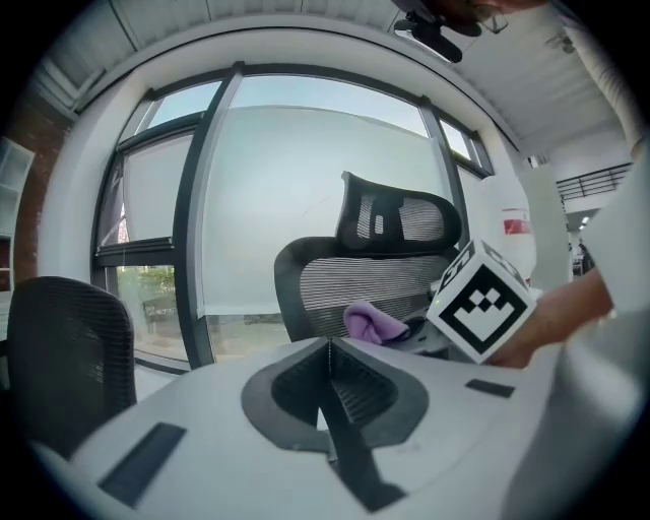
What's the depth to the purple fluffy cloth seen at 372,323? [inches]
7.8 in
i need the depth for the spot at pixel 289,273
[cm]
24.1 cm
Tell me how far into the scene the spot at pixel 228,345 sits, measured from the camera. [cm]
68.8 cm
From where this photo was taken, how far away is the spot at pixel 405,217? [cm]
34.4 cm
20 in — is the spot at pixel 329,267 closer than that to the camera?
Yes
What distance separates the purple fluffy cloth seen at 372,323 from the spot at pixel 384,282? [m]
0.129 m
